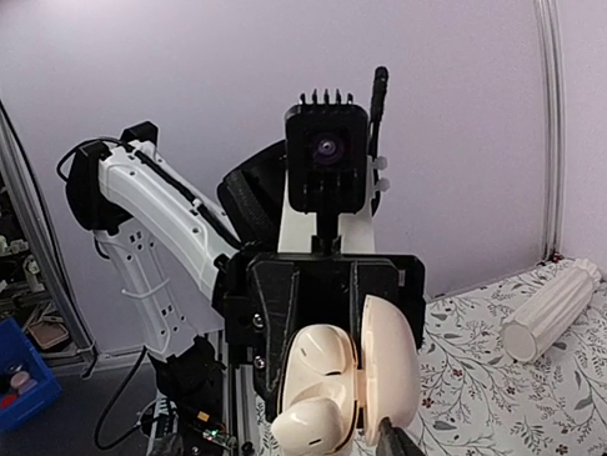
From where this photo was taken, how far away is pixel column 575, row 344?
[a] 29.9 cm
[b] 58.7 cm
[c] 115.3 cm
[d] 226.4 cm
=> b
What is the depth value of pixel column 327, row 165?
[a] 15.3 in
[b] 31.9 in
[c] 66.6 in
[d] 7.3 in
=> d
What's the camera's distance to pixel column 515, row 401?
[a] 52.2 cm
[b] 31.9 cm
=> a
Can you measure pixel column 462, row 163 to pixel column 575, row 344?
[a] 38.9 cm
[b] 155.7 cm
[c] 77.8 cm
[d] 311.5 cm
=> a
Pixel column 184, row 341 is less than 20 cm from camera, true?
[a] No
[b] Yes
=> a
